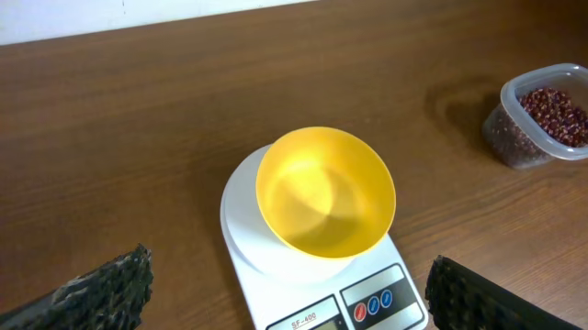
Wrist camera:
Question: In terms of distance from the camera, by what margin does point <507, 214> exceed point <16, 213> in cm? Reply in plain English.
Answer: My estimate is 7.5 cm.

Question: What's the camera depth reading for point <388, 245> in cm? Reply in plain English.
Answer: Somewhere near 29.7 cm.

Question: Say the depth of point <491, 145>. (in cm) Reply in plain English.
Answer: Depth: 40.0 cm.

Question: Could you check which is nearer to the camera, point <409, 114> or point <456, 315>? Reply in plain English.
Answer: point <456, 315>

